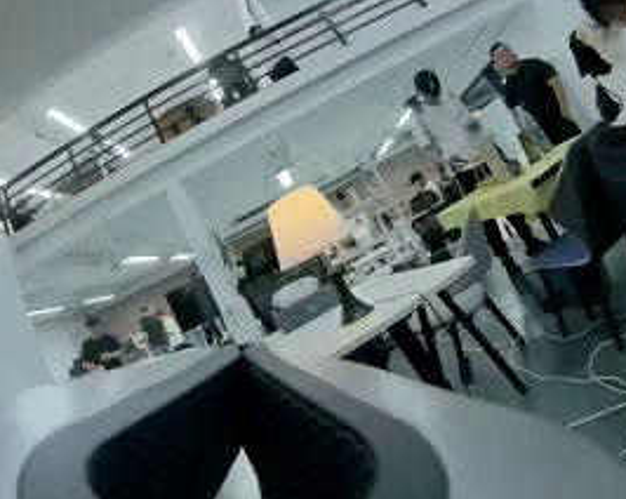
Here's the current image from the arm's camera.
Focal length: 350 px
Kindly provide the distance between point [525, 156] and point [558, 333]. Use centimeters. Approximately 100 centimeters.
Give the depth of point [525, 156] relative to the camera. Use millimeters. It's about 1978 millimeters away.
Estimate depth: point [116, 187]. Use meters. I'd estimate 3.72 meters.
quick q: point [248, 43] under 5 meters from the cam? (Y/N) Y.
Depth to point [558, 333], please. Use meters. It's about 1.65 meters away.
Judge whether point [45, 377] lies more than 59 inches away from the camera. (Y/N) Y.
